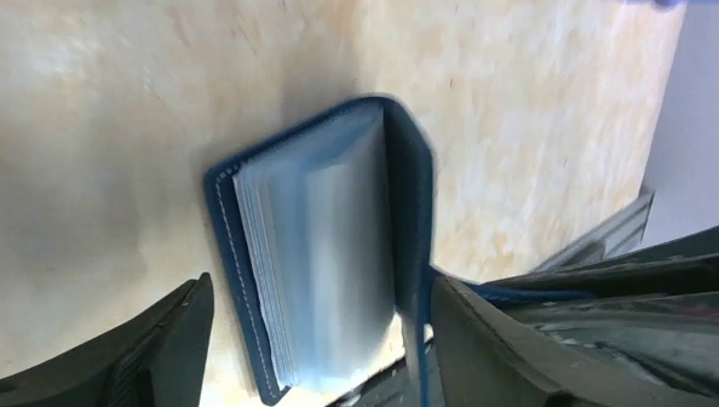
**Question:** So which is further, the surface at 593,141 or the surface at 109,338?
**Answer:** the surface at 593,141

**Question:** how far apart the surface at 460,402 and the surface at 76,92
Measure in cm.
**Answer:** 11.8 cm

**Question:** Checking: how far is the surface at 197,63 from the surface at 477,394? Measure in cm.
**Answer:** 11.6 cm

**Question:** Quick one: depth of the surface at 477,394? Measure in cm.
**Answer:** 10.4 cm

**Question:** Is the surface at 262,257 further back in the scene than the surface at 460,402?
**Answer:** yes

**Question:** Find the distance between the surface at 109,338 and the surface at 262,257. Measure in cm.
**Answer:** 8.4 cm

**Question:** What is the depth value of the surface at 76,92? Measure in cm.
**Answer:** 12.6 cm

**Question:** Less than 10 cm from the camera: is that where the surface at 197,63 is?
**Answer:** no

